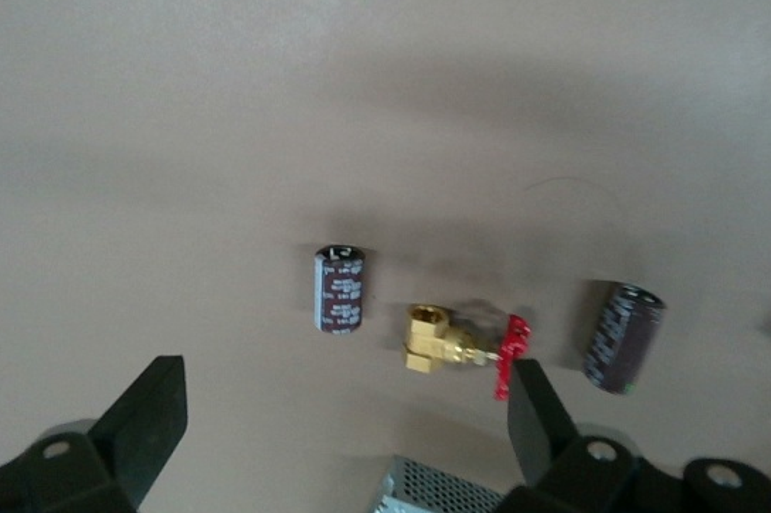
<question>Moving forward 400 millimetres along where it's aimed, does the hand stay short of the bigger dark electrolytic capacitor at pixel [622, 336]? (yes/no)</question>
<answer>No.</answer>
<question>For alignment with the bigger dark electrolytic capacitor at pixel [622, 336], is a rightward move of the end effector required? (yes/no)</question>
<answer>Yes.</answer>
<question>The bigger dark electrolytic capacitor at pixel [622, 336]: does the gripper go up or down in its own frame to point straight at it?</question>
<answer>Down.</answer>
